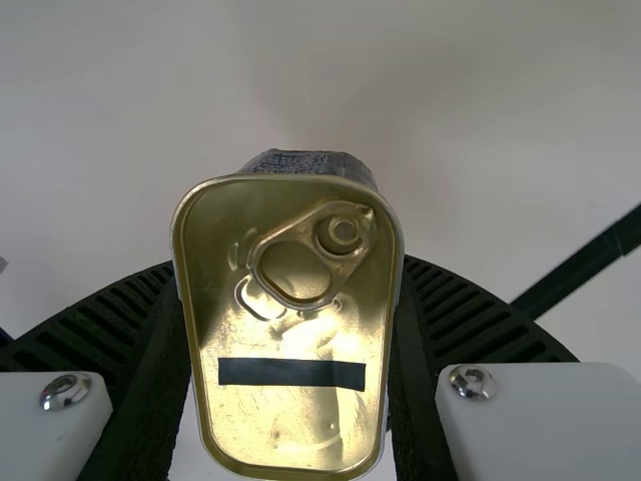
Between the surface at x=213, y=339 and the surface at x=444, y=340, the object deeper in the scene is the surface at x=213, y=339.
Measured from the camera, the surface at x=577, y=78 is 19.0 cm away.
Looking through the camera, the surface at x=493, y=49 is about 18.9 cm away.
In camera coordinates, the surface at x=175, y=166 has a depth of 21.3 cm.
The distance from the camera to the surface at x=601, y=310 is 21.7 cm.
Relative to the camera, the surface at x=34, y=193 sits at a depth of 22.2 cm.
